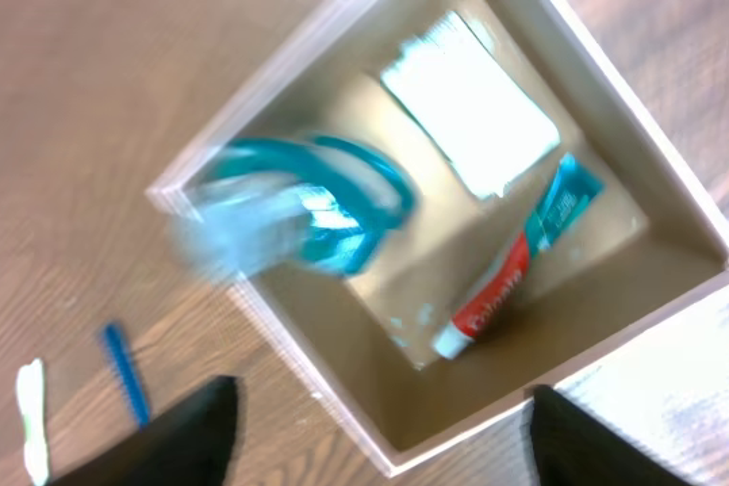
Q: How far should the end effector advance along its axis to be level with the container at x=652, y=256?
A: 137 mm in the pointing direction.
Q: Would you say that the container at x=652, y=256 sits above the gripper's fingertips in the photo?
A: Yes.
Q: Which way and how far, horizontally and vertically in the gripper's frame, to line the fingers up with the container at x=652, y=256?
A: It's 146 mm right and 36 mm down in the gripper's frame.
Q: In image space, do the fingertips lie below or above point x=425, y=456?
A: In the picture, the fingertips are above point x=425, y=456.
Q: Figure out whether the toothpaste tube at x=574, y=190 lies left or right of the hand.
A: Right.
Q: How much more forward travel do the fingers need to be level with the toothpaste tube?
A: 180 mm along the approach axis.
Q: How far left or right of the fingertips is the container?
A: I'd say 146 mm right.
